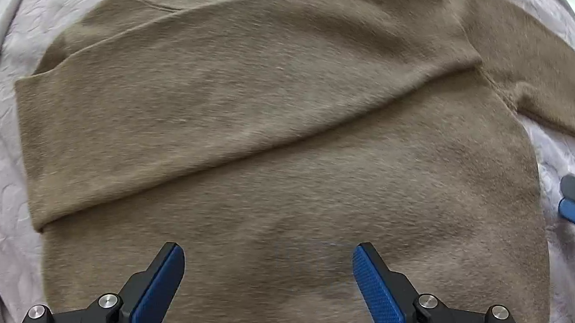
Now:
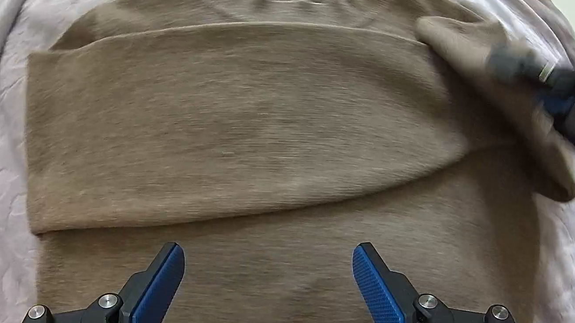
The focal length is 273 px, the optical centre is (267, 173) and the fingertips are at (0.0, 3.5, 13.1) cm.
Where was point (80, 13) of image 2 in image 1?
[52, 39]
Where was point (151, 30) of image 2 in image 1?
[111, 37]
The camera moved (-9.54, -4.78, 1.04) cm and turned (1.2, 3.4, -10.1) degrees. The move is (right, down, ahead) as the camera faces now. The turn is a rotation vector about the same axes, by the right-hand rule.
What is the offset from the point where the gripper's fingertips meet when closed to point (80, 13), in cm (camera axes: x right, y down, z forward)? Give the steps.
Match in image 1: (52, 39)
Lens distortion: too large to triangulate
Depth by eye: about 16.6 cm
Right of the camera: about -16.4 cm
Down from the camera: about -14.0 cm
From the fingertips = (right, down, depth) - fingertips = (-16.4, -14.0, 16.6) - (0.0, 3.5, 13.1) = (-16.4, -17.5, 3.5) cm
Is that point where the fingertips would close? no
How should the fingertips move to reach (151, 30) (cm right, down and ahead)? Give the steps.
Match in image 1: (111, 37)
Lens distortion: too large to triangulate
Depth by eye: about 15.3 cm
Right of the camera: about -7.7 cm
Down from the camera: about -9.5 cm
From the fingertips = (right, down, depth) - fingertips = (-7.7, -9.5, 15.3) - (0.0, 3.5, 13.1) = (-7.7, -13.0, 2.2) cm
Is that point where the fingertips would close? no
